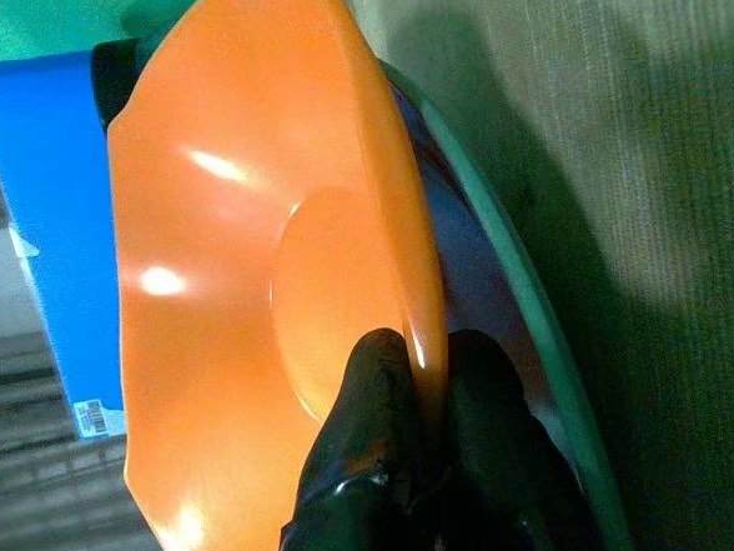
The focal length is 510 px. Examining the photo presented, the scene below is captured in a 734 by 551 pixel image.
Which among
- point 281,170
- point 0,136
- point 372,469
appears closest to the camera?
point 372,469

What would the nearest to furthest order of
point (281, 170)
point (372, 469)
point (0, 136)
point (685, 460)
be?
point (372, 469), point (685, 460), point (281, 170), point (0, 136)

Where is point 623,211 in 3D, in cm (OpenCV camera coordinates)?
(4.6, -1.1, 8.9)

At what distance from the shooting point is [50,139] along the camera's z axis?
386mm

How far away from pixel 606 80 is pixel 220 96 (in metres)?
0.124

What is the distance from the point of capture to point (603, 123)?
0.295 ft

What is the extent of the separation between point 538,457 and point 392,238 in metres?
0.035

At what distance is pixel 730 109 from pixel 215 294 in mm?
186

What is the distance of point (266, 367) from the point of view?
206 millimetres

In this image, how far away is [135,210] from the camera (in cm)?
20.9

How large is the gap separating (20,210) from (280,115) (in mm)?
351

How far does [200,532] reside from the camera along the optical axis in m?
0.197

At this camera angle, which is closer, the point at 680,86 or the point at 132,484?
the point at 680,86

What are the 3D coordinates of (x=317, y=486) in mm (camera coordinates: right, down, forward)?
(-6, 26, 63)

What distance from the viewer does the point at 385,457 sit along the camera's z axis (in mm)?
62

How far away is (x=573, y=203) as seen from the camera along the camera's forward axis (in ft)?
0.332

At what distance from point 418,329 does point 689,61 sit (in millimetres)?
55

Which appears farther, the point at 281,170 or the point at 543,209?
the point at 281,170

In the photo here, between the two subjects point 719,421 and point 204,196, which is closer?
point 719,421

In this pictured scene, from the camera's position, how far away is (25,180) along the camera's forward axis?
39.5 centimetres

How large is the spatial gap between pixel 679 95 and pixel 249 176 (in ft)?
0.477

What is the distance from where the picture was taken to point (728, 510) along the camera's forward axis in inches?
3.14

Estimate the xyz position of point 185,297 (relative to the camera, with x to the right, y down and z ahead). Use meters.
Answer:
(-0.078, 0.010, 0.217)
